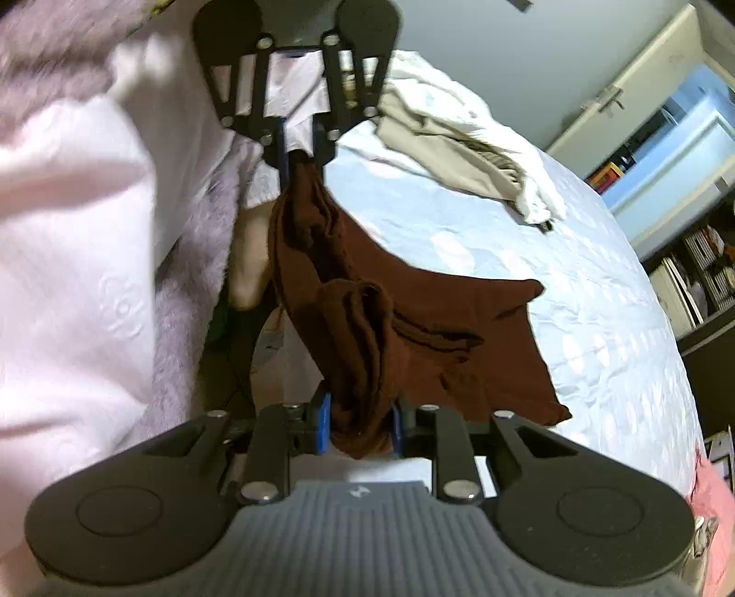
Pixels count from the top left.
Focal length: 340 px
- Using depth, how far is the point at (216, 64) from the point at (443, 232) in cm?
- ~39.6 centimetres
- Using depth, how far is the point at (563, 315) from the point at (502, 324) in cm?
- ~22.7 centimetres
- Using depth, how far is the point at (268, 549) from the point at (178, 322) in cm?
- ~28.0 centimetres
- Compare the point at (563, 315) with the point at (216, 64): which one is closer to the camera?
- the point at (216, 64)
- Depth to the point at (178, 322), please. Use cm.
- ~27.6 centimetres
- I want the one farther from the camera, the point at (502, 324) or the point at (547, 66).
- the point at (547, 66)
